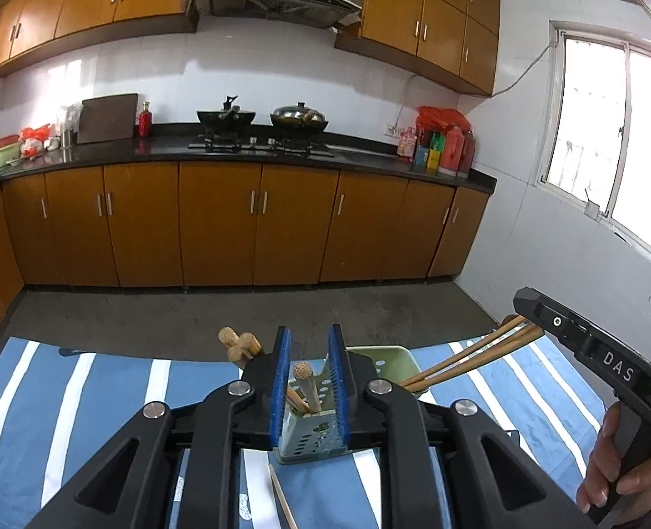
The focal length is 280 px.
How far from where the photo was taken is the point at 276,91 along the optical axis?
1.470m

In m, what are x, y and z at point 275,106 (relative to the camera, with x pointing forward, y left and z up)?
(1.516, 0.298, 0.977)

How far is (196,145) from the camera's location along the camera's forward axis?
116.1 centimetres

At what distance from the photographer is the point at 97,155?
0.917m

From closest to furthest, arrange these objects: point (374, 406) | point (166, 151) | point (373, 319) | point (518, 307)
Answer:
point (374, 406) → point (518, 307) → point (166, 151) → point (373, 319)

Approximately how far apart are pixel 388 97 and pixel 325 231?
1126mm

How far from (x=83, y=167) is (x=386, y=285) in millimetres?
1890

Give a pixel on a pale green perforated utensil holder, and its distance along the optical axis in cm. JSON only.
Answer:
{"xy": [311, 441], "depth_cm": 23.8}

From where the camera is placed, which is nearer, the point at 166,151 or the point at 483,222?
the point at 166,151

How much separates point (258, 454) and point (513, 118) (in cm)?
215.0

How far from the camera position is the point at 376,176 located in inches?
54.07

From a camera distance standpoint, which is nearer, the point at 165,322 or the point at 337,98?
the point at 165,322

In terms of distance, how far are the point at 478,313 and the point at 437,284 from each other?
399 mm

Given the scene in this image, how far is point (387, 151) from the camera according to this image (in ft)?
6.196

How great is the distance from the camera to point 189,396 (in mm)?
307

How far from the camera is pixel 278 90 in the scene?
1.471 meters

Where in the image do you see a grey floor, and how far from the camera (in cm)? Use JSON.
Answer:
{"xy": [265, 309], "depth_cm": 143.3}

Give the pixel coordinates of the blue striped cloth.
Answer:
(83,400)

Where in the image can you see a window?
(606, 127)

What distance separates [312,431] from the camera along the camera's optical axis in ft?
0.717

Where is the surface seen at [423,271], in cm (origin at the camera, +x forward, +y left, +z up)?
(185.1, -67.3, -4.5)
